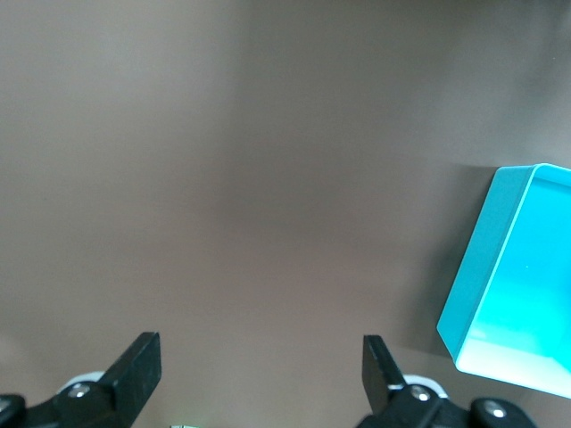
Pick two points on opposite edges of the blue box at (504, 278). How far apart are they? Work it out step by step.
True size: about 32.3 cm
Endpoints: (504, 168), (504, 381)
Size in pixels = 381 - 168 = 213 px
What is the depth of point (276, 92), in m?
0.526
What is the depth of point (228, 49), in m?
0.514
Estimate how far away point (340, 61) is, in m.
0.515
